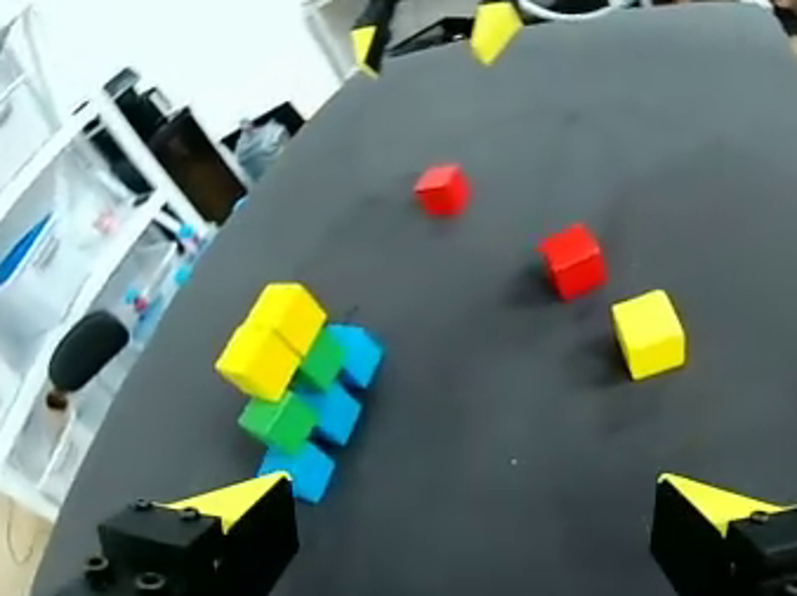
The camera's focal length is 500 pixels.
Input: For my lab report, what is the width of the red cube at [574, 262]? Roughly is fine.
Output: Just about 4 centimetres.
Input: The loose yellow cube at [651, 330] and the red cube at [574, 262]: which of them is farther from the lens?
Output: It would be the red cube.
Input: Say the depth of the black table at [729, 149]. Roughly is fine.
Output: Approximately 35 centimetres.
